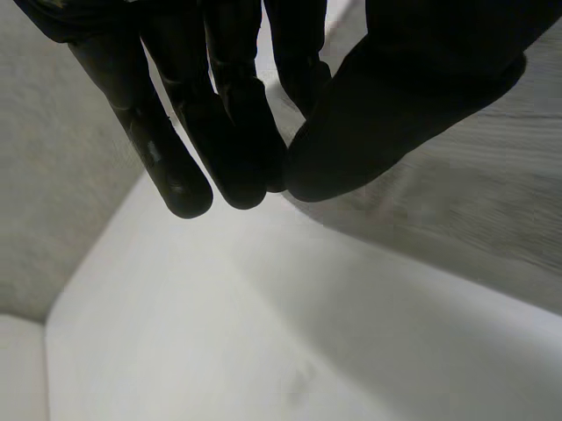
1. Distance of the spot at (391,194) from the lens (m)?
Around 0.247 m.
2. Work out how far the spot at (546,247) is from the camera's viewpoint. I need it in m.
I'd say 0.176 m.
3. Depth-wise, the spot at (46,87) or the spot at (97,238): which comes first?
the spot at (46,87)
